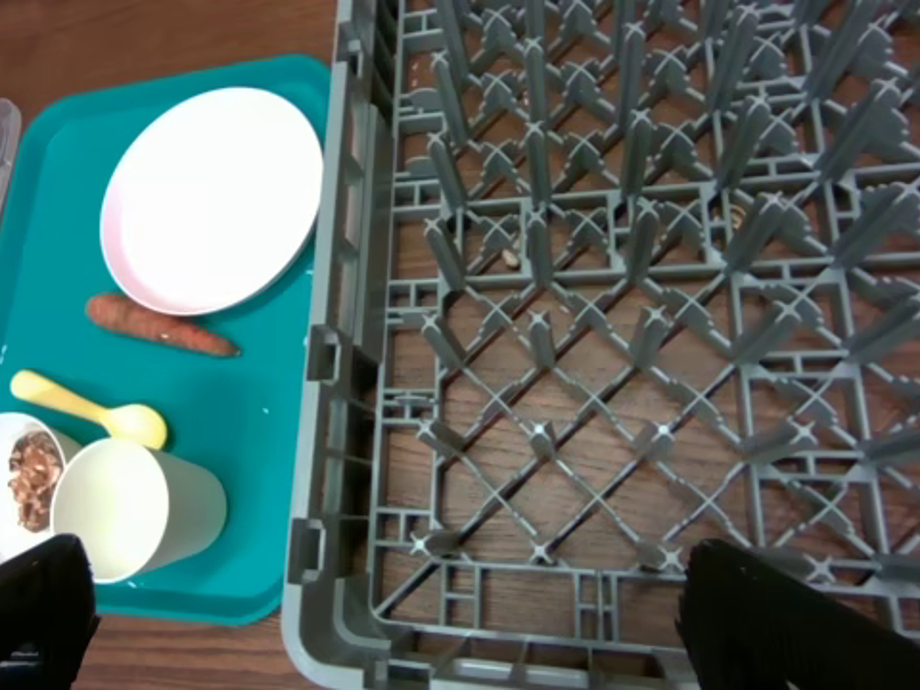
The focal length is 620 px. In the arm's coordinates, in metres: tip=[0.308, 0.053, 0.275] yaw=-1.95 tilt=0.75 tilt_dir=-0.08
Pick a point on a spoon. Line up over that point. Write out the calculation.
Spoon: at (133, 422)
Where the gripper would land: (515, 534)
Offset right in the picture ≈ -0.258 m
Offset up in the picture ≈ 0.073 m
Picture right, in the arm's axes = (cos(yaw), sin(yaw)) = (cos(-1.95), sin(-1.95)) = (-0.370, -0.929)
Picture up, in the arm's axes = (-sin(yaw), cos(yaw)) = (0.929, -0.370)
Move = offset right * picture right + offset up * picture up = -0.258 * (-0.370, -0.929) + 0.073 * (0.929, -0.370) = (0.163, 0.213) m
New position = tip + move = (0.308, 0.053) + (0.163, 0.213) = (0.471, 0.266) m
Length of the move = sqrt(0.163^2 + 0.213^2) = 0.268 m
Already lined up (within 0.02 m)? 0.268 >= 0.02, so no
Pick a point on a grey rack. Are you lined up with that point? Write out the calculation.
Grey rack: at (635, 175)
Where the gripper would land: (515, 534)
Offset right in the picture ≈ 0.079 m
Offset up in the picture ≈ 0.196 m
Picture right, in the arm's axes = (cos(yaw), sin(yaw)) = (cos(-1.95), sin(-1.95)) = (-0.370, -0.929)
Picture up, in the arm's axes = (-sin(yaw), cos(yaw)) = (0.929, -0.370)
Move = offset right * picture right + offset up * picture up = 0.079 * (-0.370, -0.929) + 0.196 * (0.929, -0.370) = (0.153, -0.146) m
New position = tip + move = (0.308, 0.053) + (0.153, -0.146) = (0.461, -0.093) m
Length of the move = sqrt(0.153^2 + (-0.146)^2) = 0.211 m
Lined up (within 0.02 m)? 0.211 >= 0.02, so no
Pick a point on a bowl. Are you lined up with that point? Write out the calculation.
Bowl: at (209, 204)
Where the gripper would land: (515, 534)
Offset right in the picture ≈ -0.219 m
Offset up in the picture ≈ 0.242 m
Picture right, in the arm's axes = (cos(yaw), sin(yaw)) = (cos(-1.95), sin(-1.95)) = (-0.370, -0.929)
Picture up, in the arm's axes = (-sin(yaw), cos(yaw)) = (0.929, -0.370)
Move = offset right * picture right + offset up * picture up = -0.219 * (-0.370, -0.929) + 0.242 * (0.929, -0.370) = (0.306, 0.114) m
New position = tip + move = (0.308, 0.053) + (0.306, 0.114) = (0.614, 0.167) m
Length of the move = sqrt(0.306^2 + 0.114^2) = 0.327 m
Lined up (within 0.02 m)? 0.327 >= 0.02, so no
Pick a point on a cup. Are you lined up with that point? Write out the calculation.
Cup: at (142, 506)
Where the gripper would land: (515, 534)
Offset right in the picture ≈ -0.196 m
Offset up in the picture ≈ 0.014 m
Picture right, in the arm's axes = (cos(yaw), sin(yaw)) = (cos(-1.95), sin(-1.95)) = (-0.370, -0.929)
Picture up, in the arm's axes = (-sin(yaw), cos(yaw)) = (0.929, -0.370)
Move = offset right * picture right + offset up * picture up = -0.196 * (-0.370, -0.929) + 0.014 * (0.929, -0.370) = (0.086, 0.177) m
New position = tip + move = (0.308, 0.053) + (0.086, 0.177) = (0.394, 0.230) m
Length of the move = sqrt(0.086^2 + 0.177^2) = 0.197 m
Lined up (within 0.02 m)? 0.197 >= 0.02, so no
